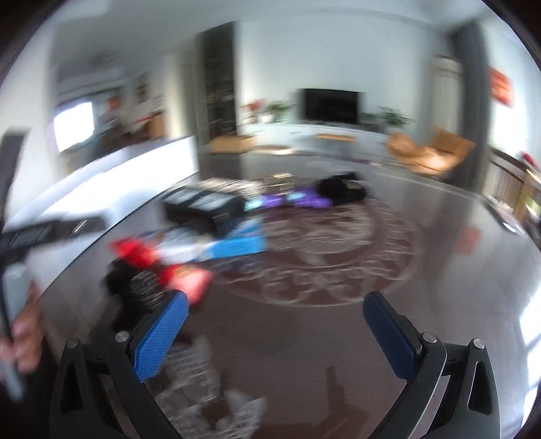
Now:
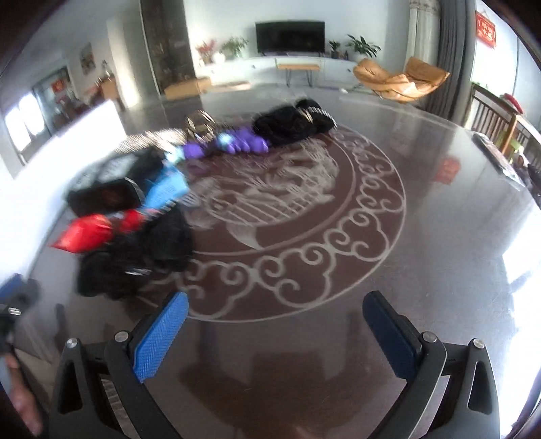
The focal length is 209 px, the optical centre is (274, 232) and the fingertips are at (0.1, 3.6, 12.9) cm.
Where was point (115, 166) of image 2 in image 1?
[211, 199]
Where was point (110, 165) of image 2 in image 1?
[205, 197]
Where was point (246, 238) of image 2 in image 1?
[311, 260]
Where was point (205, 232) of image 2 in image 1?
[282, 252]
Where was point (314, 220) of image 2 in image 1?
[356, 254]
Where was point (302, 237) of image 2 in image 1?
[347, 263]
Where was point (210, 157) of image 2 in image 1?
[281, 207]
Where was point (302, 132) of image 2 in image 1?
[350, 198]
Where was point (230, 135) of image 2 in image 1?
[298, 193]
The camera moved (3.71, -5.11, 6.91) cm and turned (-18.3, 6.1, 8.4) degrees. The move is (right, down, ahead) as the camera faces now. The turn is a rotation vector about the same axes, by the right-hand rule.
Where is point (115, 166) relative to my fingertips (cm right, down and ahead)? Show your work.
Same point in image 1: (211, 199)
Lens distortion: too large to triangulate
Estimated depth: about 14.6 cm
Right of the camera: about -14.9 cm
Down from the camera: about -6.2 cm
Offset = (right, down, depth) - fingertips = (-14.9, -6.2, 14.6) - (0.1, 3.6, 12.9) = (-15.0, -9.8, 1.7) cm
If I closed now, would that point be between the fingertips? no
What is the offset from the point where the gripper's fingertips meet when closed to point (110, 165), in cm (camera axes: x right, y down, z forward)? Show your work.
Same point in image 1: (205, 197)
Lens distortion: too large to triangulate
Estimated depth: about 14.7 cm
Right of the camera: about -15.9 cm
Down from the camera: about -6.4 cm
Offset = (right, down, depth) - fingertips = (-15.9, -6.4, 14.7) - (0.1, 3.6, 12.9) = (-16.0, -10.0, 1.8) cm
If I closed now, would that point be between the fingertips? no
